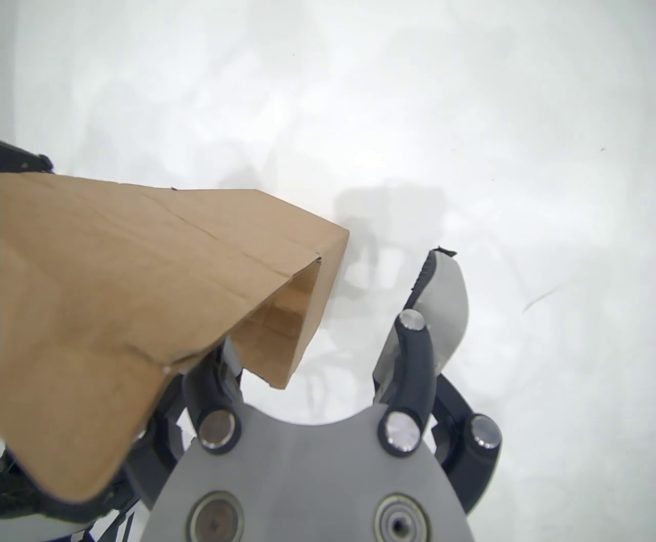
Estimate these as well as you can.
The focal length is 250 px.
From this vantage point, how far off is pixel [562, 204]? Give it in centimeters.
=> 13.5 centimeters.
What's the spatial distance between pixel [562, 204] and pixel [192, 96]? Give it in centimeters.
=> 26.4 centimeters.
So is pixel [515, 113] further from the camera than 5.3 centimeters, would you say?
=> Yes.
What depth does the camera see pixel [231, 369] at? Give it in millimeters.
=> 72 millimeters.
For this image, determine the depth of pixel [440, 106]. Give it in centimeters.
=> 14.0 centimeters.
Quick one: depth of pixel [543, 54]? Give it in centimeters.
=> 11.7 centimeters.
